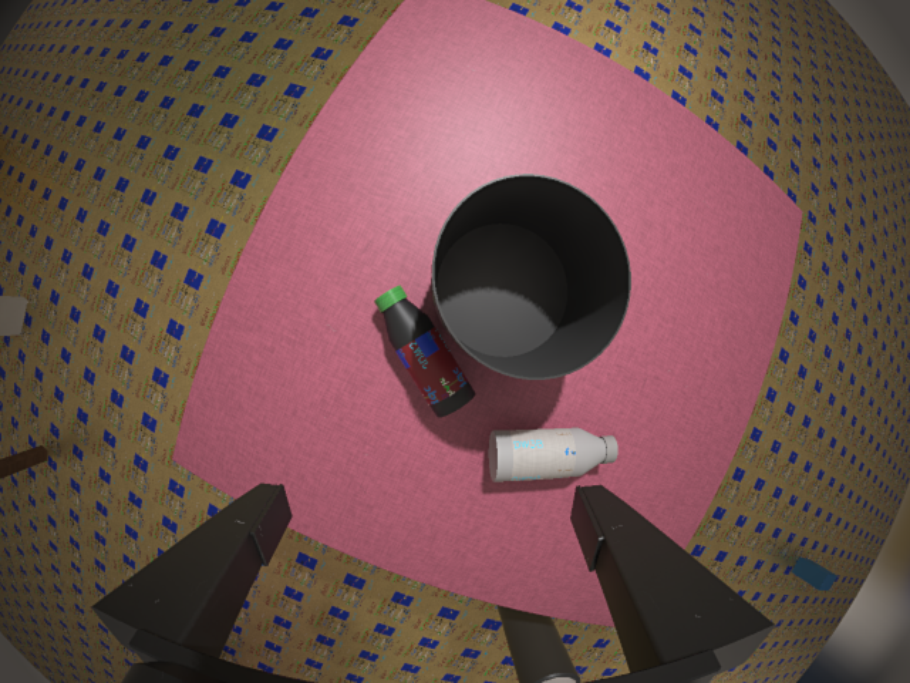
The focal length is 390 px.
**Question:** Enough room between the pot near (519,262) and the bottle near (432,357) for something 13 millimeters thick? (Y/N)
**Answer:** N

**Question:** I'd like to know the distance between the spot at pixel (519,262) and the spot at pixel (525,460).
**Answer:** 197 millimeters

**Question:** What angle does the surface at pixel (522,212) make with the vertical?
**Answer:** 4 deg

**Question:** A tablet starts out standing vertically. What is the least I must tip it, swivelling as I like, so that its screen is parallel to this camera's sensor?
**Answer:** 85 deg

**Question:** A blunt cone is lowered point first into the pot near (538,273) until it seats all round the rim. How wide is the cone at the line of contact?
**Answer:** 149 millimeters

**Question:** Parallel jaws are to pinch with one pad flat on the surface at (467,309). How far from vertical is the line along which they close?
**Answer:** 0 deg

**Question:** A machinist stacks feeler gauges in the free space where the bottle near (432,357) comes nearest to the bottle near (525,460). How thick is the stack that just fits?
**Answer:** 42 millimeters

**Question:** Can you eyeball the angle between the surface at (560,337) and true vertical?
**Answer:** 5 deg

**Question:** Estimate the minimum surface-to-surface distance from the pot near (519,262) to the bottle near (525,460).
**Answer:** 68 millimeters

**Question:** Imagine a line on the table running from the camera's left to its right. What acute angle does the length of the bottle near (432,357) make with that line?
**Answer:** 59 deg

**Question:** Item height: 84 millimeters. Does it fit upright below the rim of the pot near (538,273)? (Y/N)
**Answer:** Y

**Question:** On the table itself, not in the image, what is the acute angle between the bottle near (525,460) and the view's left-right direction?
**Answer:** 1 deg

